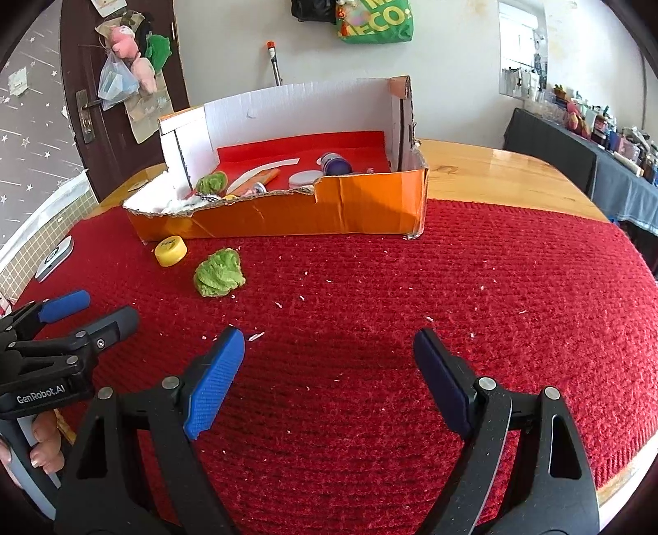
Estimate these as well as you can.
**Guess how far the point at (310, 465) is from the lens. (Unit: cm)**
8.2 centimetres

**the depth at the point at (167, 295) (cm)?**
16.3 centimetres

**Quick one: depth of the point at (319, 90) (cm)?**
28.4 centimetres

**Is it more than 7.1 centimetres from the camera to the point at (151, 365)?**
yes

